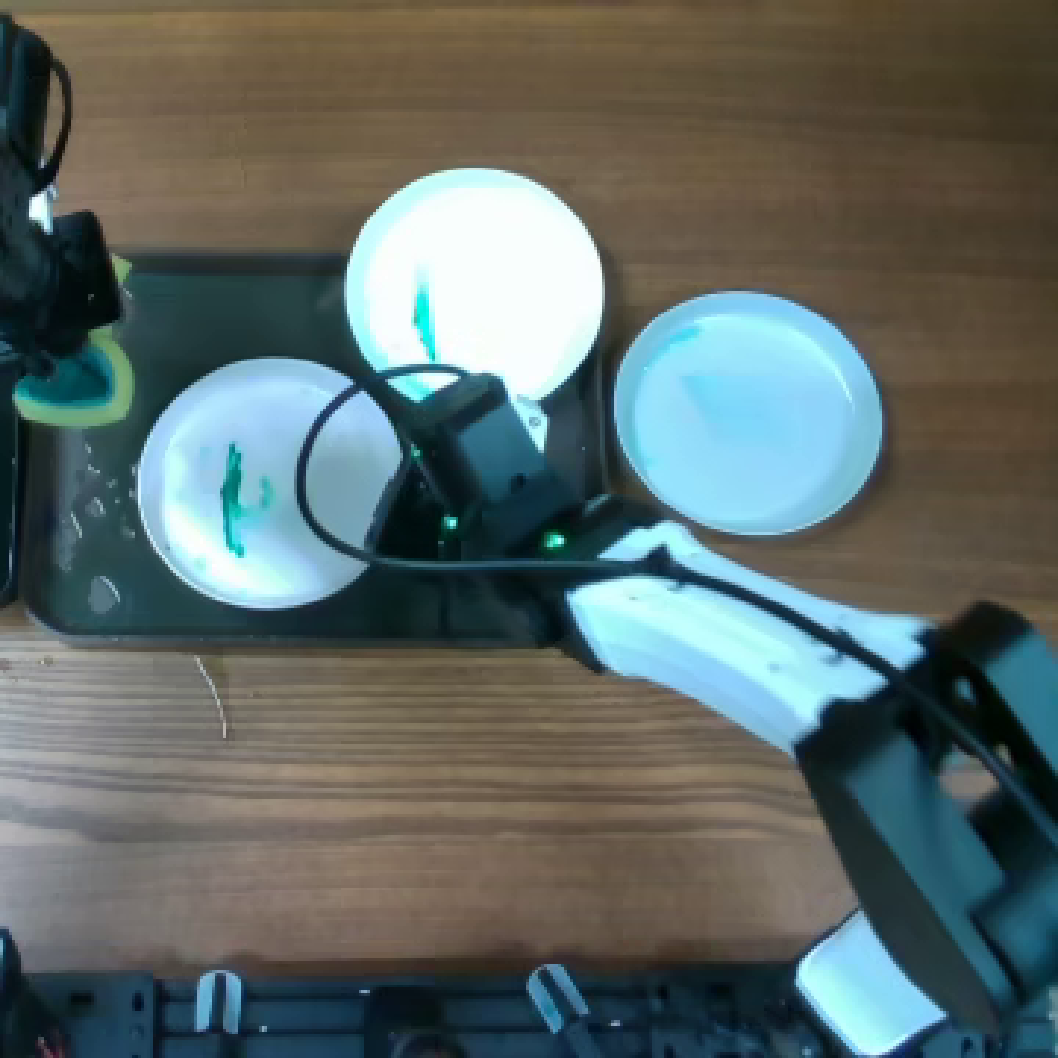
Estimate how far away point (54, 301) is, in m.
0.712
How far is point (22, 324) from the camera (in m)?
0.708
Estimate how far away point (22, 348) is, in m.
0.732
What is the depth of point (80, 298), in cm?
72.8
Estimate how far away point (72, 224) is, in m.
0.733
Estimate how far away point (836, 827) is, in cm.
47.3
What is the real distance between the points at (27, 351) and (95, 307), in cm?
4.6
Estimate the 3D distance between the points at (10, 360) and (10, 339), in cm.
2.1
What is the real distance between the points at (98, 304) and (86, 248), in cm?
3.2
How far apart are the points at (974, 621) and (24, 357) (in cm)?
50.0
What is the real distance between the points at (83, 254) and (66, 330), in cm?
4.3
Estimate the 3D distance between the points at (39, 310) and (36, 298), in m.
0.014
